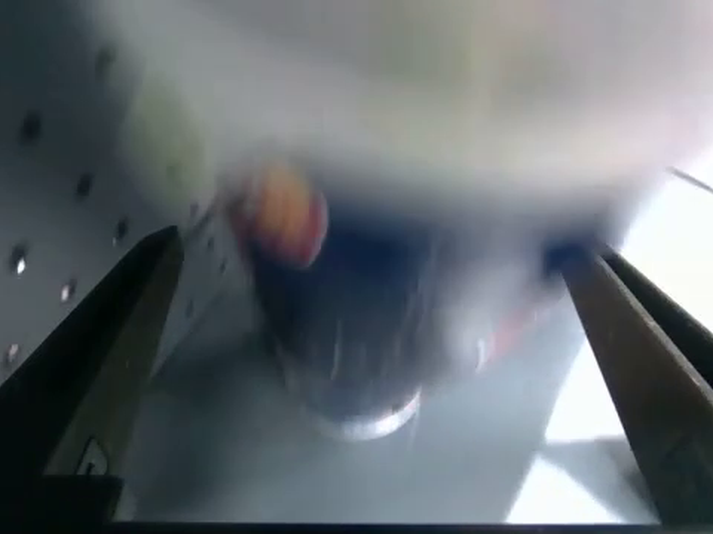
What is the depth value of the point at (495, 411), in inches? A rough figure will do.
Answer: 9 inches.
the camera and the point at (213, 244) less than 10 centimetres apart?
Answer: No.
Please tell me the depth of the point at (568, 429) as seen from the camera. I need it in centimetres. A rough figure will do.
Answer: 22 centimetres.
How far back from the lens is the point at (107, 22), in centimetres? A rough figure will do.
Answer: 11 centimetres.
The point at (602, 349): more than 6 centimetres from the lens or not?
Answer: Yes.
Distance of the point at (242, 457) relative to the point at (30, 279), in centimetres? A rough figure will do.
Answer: 12 centimetres.
